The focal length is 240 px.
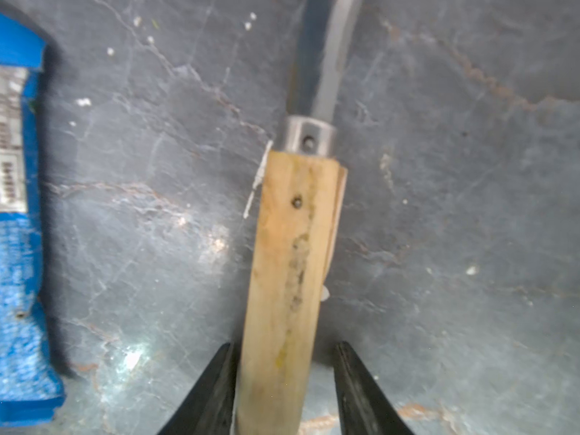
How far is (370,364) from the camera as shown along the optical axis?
0.320 feet

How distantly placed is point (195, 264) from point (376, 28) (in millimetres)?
91

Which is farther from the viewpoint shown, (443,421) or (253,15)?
(443,421)

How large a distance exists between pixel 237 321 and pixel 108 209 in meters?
0.060

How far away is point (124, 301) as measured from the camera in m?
0.092

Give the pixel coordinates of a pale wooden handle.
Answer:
(291, 264)

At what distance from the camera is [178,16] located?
7.0 cm

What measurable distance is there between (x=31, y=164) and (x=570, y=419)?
0.220 meters

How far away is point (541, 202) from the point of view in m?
0.082

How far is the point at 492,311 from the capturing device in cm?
9.2

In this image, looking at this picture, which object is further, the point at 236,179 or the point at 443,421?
the point at 443,421

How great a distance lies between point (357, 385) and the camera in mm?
72

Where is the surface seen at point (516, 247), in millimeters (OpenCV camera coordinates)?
(79, 10, 86)

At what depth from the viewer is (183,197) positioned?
8.3 centimetres

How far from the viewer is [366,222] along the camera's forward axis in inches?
3.31

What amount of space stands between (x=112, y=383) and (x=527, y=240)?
0.551 ft

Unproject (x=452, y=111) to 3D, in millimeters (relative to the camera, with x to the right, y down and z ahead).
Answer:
(50, -30, 75)
